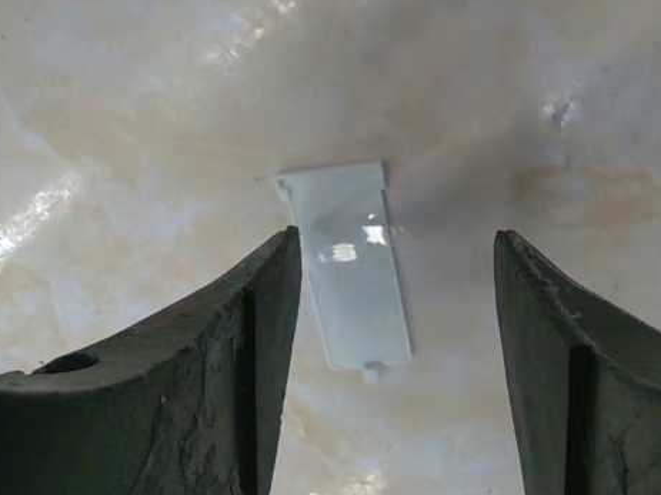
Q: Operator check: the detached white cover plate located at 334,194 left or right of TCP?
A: left
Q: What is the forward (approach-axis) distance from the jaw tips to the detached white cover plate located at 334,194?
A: approx. 1.3 cm
